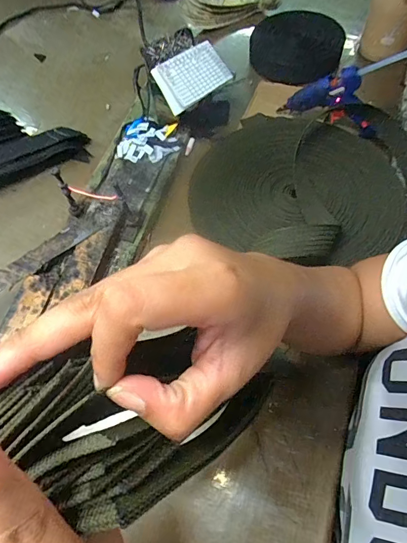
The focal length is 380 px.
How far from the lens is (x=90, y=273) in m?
0.439

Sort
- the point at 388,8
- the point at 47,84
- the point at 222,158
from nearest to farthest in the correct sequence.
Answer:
the point at 222,158 → the point at 388,8 → the point at 47,84

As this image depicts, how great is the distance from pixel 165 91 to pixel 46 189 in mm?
216

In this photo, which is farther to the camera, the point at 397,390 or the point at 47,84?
the point at 47,84

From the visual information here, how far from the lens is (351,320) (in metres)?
0.329

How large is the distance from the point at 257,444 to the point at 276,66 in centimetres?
61.2

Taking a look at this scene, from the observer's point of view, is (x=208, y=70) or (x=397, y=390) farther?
(x=208, y=70)

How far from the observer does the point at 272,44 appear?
2.090ft

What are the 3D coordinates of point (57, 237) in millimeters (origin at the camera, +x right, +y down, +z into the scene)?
(-175, -40, 457)

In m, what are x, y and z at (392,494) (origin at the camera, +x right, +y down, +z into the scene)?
(0.128, 0.152, 0.259)

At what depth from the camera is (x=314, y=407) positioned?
0.387 metres

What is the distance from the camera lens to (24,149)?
557 mm

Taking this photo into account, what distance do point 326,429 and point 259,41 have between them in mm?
599

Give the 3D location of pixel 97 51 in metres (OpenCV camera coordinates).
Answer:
(-0.196, -0.408, 0.705)

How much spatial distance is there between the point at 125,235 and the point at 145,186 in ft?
0.278

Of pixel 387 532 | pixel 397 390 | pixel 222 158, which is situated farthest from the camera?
pixel 222 158

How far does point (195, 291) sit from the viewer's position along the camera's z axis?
0.132 meters

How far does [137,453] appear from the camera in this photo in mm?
148

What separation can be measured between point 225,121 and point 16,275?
0.390 meters

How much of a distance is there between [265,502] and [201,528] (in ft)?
0.210

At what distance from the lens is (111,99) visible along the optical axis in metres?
0.639

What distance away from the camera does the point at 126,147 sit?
0.555m

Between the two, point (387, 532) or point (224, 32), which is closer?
point (387, 532)
